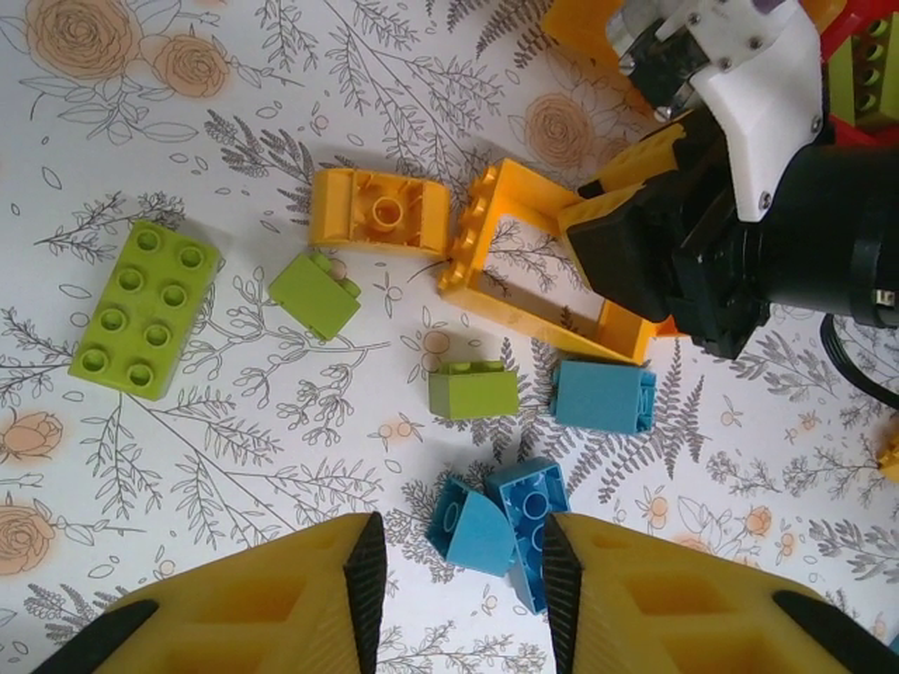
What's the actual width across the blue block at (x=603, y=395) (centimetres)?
Somewhere near 3.2 centimetres.
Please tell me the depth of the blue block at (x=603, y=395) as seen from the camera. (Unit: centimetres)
Its depth is about 26.1 centimetres.
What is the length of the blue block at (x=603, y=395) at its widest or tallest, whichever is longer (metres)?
It's about 0.048 metres long.
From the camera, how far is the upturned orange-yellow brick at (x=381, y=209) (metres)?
It's roughly 0.237 metres from the lens.
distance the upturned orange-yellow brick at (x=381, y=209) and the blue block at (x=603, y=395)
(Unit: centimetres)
I'd say 13.4 centimetres.
